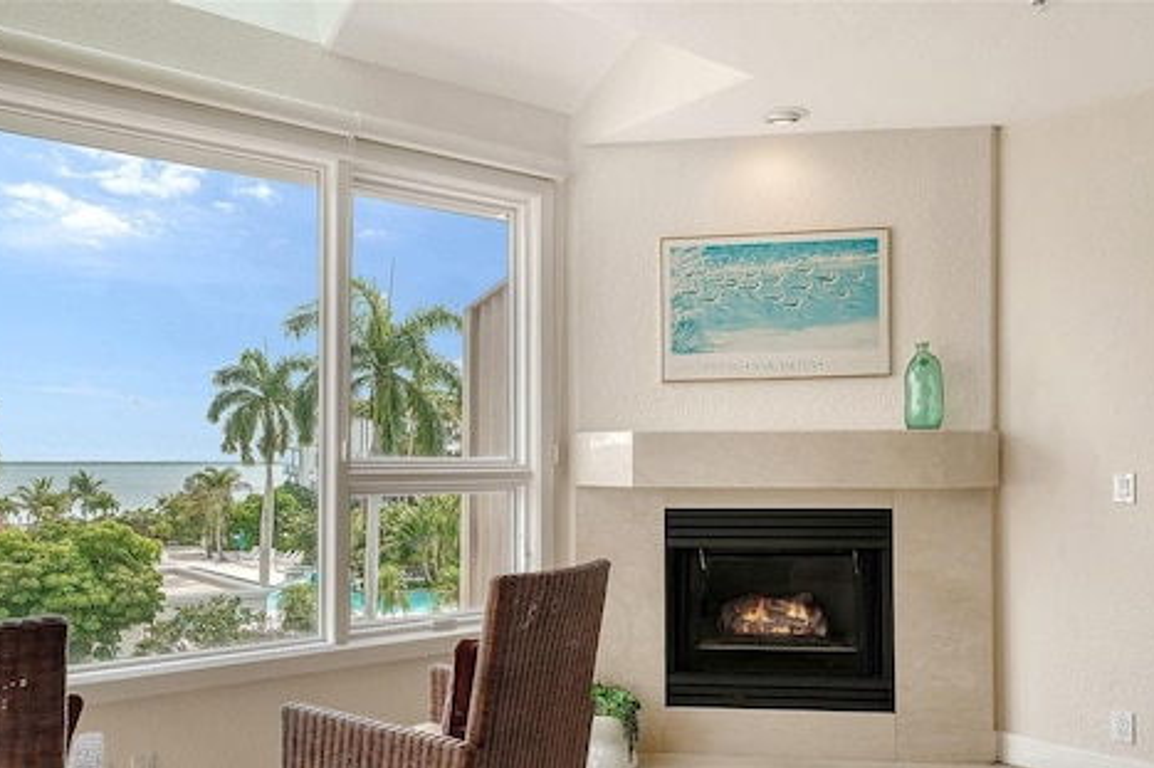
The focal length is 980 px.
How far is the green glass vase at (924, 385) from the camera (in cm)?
374.0
